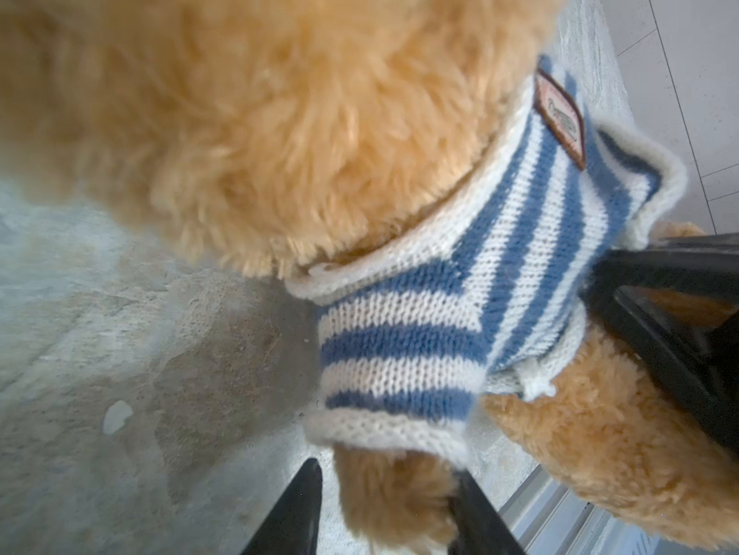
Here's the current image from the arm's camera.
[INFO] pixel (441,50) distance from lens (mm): 61
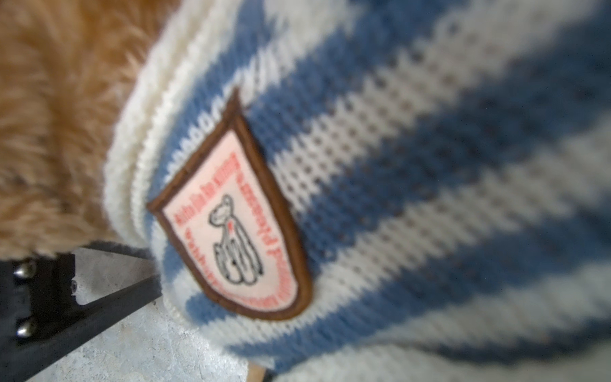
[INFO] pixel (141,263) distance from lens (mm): 157
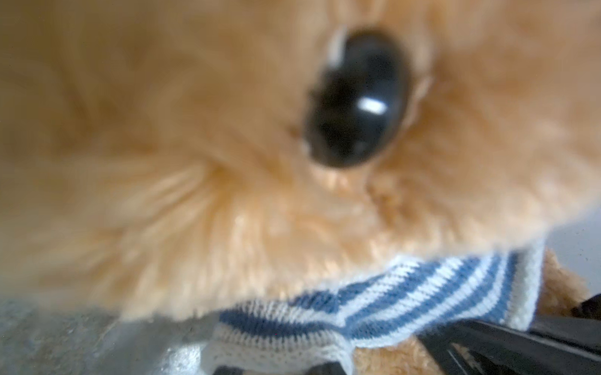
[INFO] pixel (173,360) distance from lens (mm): 101
